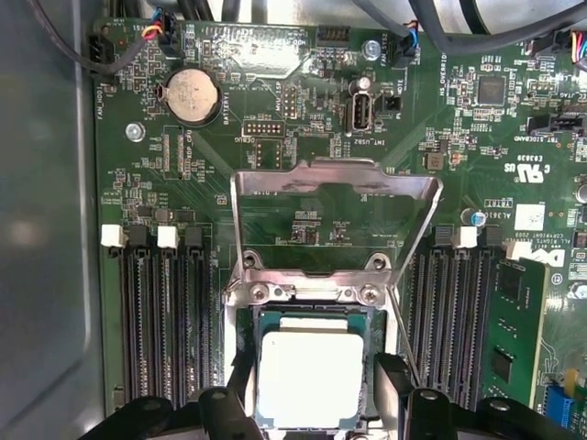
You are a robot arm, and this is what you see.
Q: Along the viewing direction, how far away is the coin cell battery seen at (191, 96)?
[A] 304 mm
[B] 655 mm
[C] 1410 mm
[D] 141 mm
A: D
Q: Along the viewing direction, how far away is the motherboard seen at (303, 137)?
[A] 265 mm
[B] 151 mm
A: B
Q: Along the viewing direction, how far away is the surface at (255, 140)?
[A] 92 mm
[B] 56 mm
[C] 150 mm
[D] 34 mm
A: C
